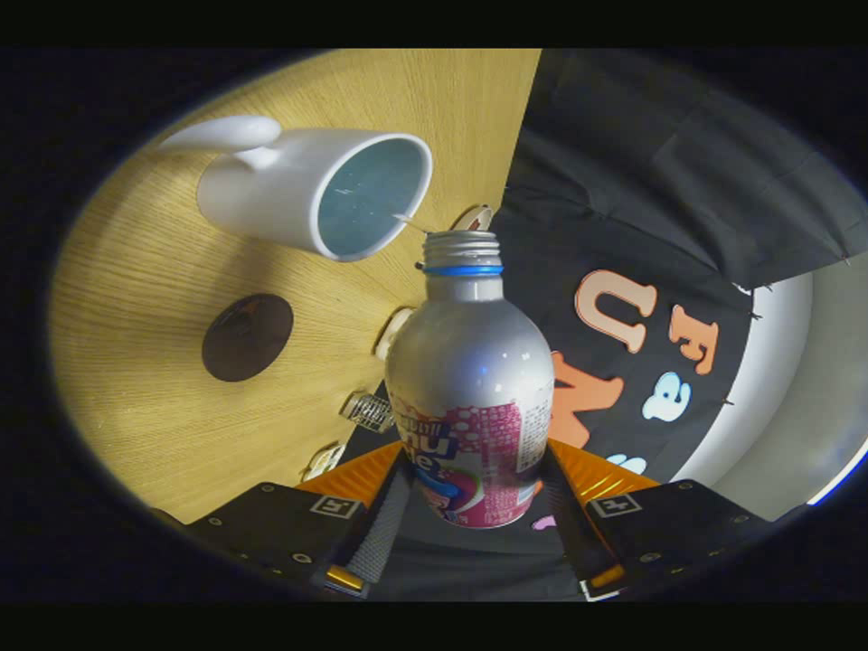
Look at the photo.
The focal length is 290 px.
From the viewpoint of this photo, the bottle seen at x=471, y=363 is 91 mm away.
The real-world width of the bottle seen at x=471, y=363 is close to 62 mm.
